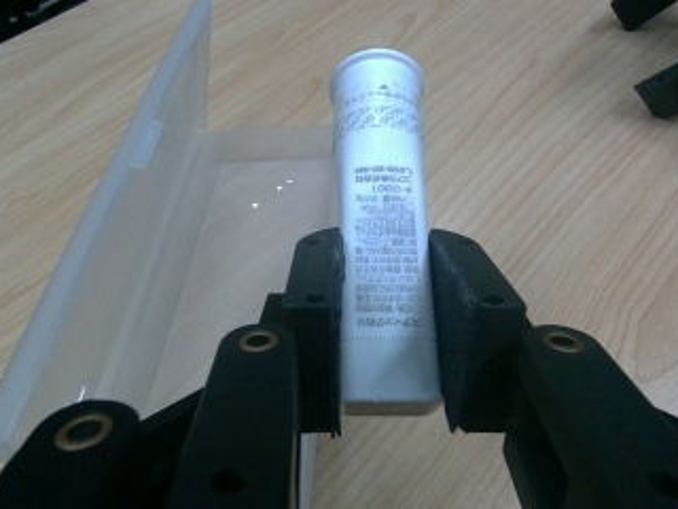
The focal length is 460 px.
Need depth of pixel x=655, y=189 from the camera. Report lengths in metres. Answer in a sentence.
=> The distance between the lens and pixel x=655, y=189 is 0.205m.
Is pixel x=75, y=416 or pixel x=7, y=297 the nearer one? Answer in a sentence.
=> Of the two, pixel x=75, y=416 and pixel x=7, y=297, the one nearest the camera is pixel x=75, y=416.
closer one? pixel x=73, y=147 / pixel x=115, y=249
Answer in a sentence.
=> Pixel x=73, y=147 and pixel x=115, y=249 differ in depth, and the closer of them is pixel x=115, y=249.
